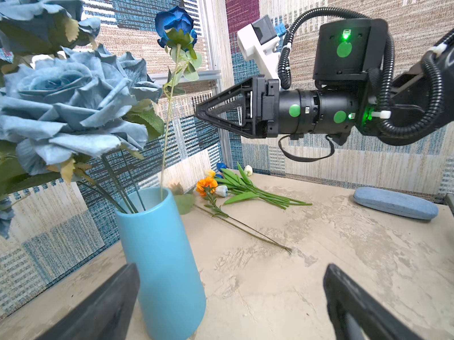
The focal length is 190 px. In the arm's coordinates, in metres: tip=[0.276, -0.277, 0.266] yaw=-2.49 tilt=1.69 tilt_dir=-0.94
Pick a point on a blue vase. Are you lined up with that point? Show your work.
Blue vase: pixel (153, 235)
Going straight down, the gripper lands: below the image
Error right in the image ~ -0.102 m
Error up in the image ~ 0.125 m
Image right, in the arm's axes = (cos(yaw), sin(yaw)) = (cos(-2.49), sin(-2.49)) = (-0.795, -0.606)
Image up, in the arm's axes = (-sin(yaw), cos(yaw)) = (0.606, -0.795)
Move = error right * image right + error up * image up = -0.102 * (-0.795, -0.606) + 0.125 * (0.606, -0.795) = (0.157, -0.038) m
New position = tip + move = (0.276, -0.277) + (0.157, -0.038) = (0.433, -0.315) m
Length of the move = sqrt(0.157**2 + (-0.038)**2) = 0.162 m
Lined up (within 0.02 m)? 0.162 >= 0.02, so no
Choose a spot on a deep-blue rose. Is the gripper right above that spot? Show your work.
Deep-blue rose: pixel (175, 20)
Going straight down, the gripper lands: below the image
Error right in the image ~ -0.037 m
Error up in the image ~ 0.218 m
Image right, in the arm's axes = (cos(yaw), sin(yaw)) = (cos(-2.49), sin(-2.49)) = (-0.795, -0.606)
Image up, in the arm's axes = (-sin(yaw), cos(yaw)) = (0.606, -0.795)
Move = error right * image right + error up * image up = -0.037 * (-0.795, -0.606) + 0.218 * (0.606, -0.795) = (0.162, -0.151) m
New position = tip + move = (0.276, -0.277) + (0.162, -0.151) = (0.438, -0.428) m
Length of the move = sqrt(0.162**2 + (-0.151)**2) = 0.221 m
Lined up (within 0.02 m)? 0.221 >= 0.02, so no
